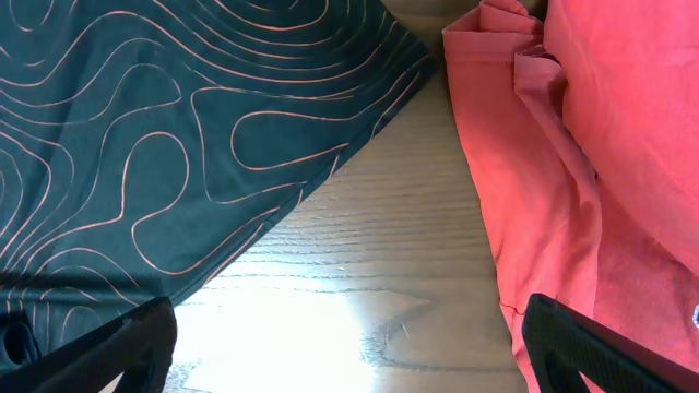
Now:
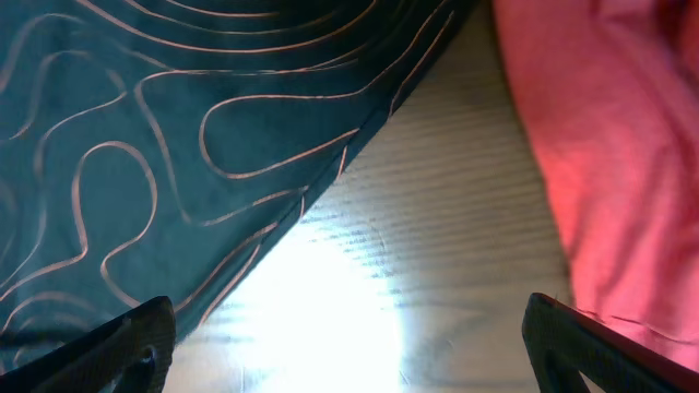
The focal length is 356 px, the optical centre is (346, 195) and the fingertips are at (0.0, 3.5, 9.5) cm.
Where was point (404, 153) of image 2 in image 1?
[379, 167]
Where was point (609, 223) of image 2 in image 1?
[524, 236]
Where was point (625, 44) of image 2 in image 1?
[530, 108]
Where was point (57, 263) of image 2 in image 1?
[95, 223]
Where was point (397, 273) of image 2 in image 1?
[365, 261]
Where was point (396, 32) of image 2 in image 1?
[381, 81]
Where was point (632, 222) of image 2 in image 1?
[540, 237]
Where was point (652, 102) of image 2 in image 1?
[550, 150]
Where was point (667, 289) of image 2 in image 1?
[563, 290]
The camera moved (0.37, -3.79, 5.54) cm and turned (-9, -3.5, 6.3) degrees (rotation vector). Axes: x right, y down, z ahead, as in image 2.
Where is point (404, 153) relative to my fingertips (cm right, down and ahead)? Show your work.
In image 1: (379, 167)
Lens distortion: small
Without the rotation = (379, 167) rotated by (9, 3.5, -6.3) degrees = (396, 104)
Parallax in y = 104 − 153 = -49 px
Pixels from centre = 104 − 195 = -91 px
Depth = (focal length × move down − pixels from centre × move ahead) / parallax = (356 × (-3.79) − (-91) × 5.54) / (-49) = (-1349.24 − (-504.14)) / (-49) = -845.1 / (-49) = 17.2 cm
Right of the camera = (x − centre x) × depth / focal length = (404 − 346) × 17.2 / 356 = 2.8 cm
Down from the camera = (y − centre y) × depth / focal length = (153 − 195) × 17.2 / 356 = -2.0 cm
From the fingertips = (right, down, depth) − fingertips = (2.8, -2.0, 17.2) − (0.0, 3.5, 9.5) = (2.8, -5.5, 7.7) cm
Would the fingertips close on that exact spot? no
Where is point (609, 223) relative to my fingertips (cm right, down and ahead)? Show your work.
In image 1: (524, 236)
Lens distortion: small
Without the rotation = (524, 236) rotated by (9, 3.5, -6.3) degrees = (552, 159)
Parallax in y = 159 − 223 = -64 px
Pixels from centre = 159 − 195 = -36 px
Depth = (focal length × move down − pixels from centre × move ahead) / parallax = (356 × (-3.79) − (-36) × 5.54) / (-64) = (-1349.24 − (-199.44)) / (-64) = -1149.8 / (-64) = 18.0 cm
Right of the camera ≈ 13.5 cm
Down from the camera ≈ 1.4 cm
From the fingertips = (right, down, depth) − fingertips = (13.5, 1.4, 18.0) − (0.0, 3.5, 9.5) = (13.5, -2.1, 8.5) cm
Would the fingertips close on that exact spot? no
